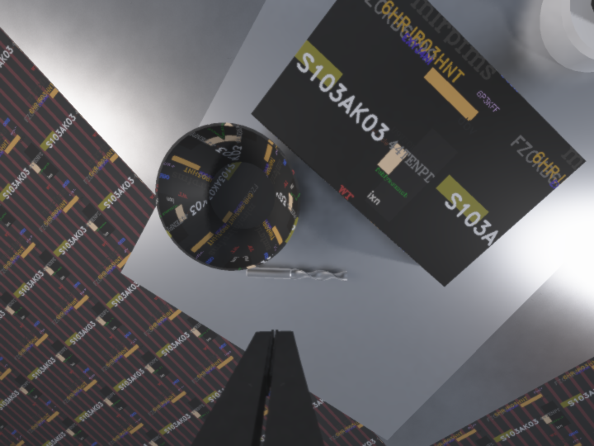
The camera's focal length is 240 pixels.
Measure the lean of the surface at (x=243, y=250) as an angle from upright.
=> 31 deg
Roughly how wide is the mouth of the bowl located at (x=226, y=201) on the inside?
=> 11.1 centimeters
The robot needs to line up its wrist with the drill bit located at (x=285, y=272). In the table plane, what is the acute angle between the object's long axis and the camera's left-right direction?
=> 1 deg
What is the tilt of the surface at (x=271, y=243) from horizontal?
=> 61 deg
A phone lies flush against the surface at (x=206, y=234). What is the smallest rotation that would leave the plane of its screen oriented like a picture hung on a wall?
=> 33 deg
